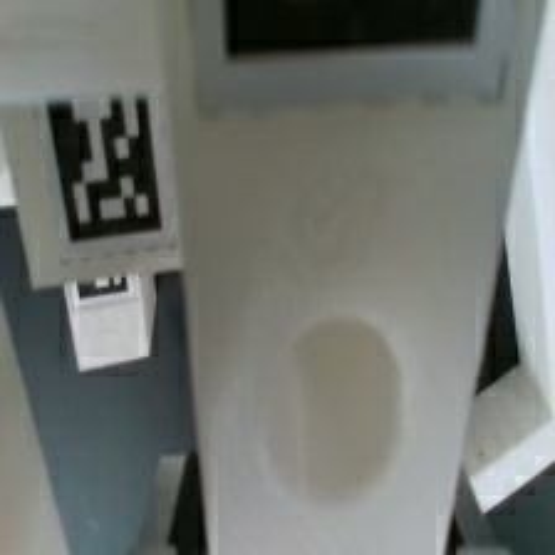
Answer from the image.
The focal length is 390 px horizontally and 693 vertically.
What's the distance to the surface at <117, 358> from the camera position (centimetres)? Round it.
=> 18 cm or so.
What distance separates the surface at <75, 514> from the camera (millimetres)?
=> Estimated at 240 mm.
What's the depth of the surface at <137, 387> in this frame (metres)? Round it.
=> Approximately 0.22 m.
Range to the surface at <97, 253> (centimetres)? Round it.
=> Its depth is about 9 cm.
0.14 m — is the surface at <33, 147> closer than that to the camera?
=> yes
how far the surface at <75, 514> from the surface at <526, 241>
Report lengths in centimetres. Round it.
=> Estimated: 27 cm.
